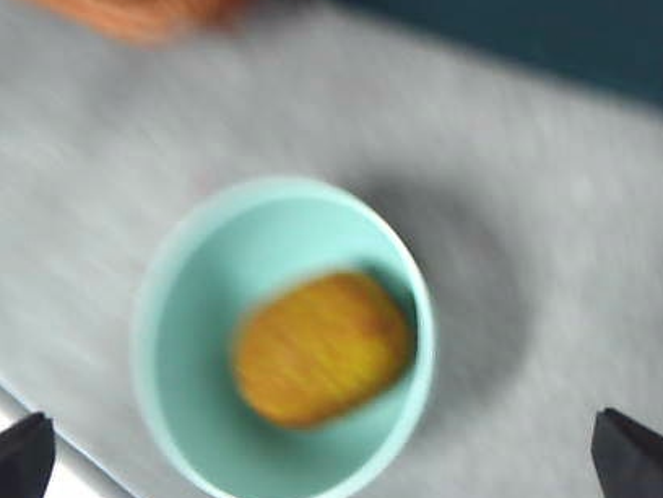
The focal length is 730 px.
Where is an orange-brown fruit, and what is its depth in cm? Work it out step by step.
Position in the image: (330, 342)
Edges: (240, 391), (397, 308)
Size in the image = sqrt((397 - 240)^2 + (391 - 308)^2) = 178 px
True size: about 6.9 cm
Distance from the camera = focal length * true size / size in the image = 730 * 6.9 / 178 = 28.3 cm
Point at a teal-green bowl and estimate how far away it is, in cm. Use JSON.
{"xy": [268, 235], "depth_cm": 30.1}
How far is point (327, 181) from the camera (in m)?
0.332
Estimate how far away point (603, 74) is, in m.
0.285
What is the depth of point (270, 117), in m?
0.351
